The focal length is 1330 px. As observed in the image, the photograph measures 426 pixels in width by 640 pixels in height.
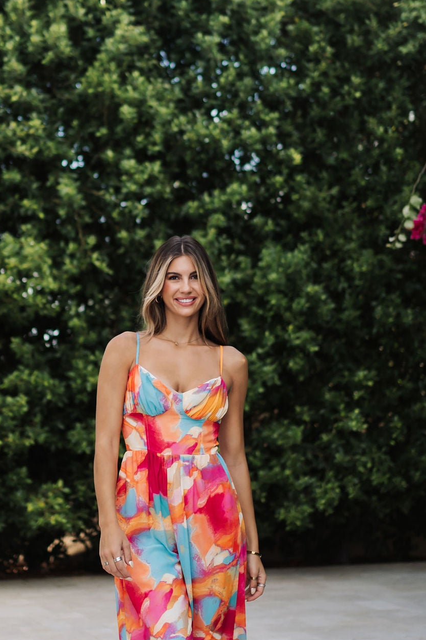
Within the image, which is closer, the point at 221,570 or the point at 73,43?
the point at 221,570

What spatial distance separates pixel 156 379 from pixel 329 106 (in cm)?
596

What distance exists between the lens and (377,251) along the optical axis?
9.93 m

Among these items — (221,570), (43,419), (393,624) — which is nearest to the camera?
(221,570)

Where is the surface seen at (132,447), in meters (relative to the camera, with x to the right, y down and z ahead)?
(-0.25, 0.39, 4.13)

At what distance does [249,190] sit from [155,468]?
5641 mm

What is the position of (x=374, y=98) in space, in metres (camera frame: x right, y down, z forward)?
(1.20, -1.64, 9.84)

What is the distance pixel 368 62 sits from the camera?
9.82 meters

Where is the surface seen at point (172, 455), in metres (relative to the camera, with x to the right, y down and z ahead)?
(-0.12, 0.41, 4.07)

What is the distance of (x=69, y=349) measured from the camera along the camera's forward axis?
9.43m

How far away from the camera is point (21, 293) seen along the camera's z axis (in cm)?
914

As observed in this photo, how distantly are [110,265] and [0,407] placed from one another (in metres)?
1.28

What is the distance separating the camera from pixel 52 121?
9.34 metres

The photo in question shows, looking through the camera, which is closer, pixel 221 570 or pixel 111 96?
pixel 221 570

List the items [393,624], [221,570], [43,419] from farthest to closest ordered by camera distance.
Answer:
1. [43,419]
2. [393,624]
3. [221,570]

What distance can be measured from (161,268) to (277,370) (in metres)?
5.42

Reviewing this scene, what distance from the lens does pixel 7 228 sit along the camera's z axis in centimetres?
939

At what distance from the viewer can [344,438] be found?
9.89 meters

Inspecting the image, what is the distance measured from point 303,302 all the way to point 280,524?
1731mm

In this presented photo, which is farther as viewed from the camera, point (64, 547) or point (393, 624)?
point (64, 547)

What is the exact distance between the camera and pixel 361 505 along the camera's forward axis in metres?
10.2

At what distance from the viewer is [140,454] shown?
4.08m

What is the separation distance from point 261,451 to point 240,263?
4.57 feet
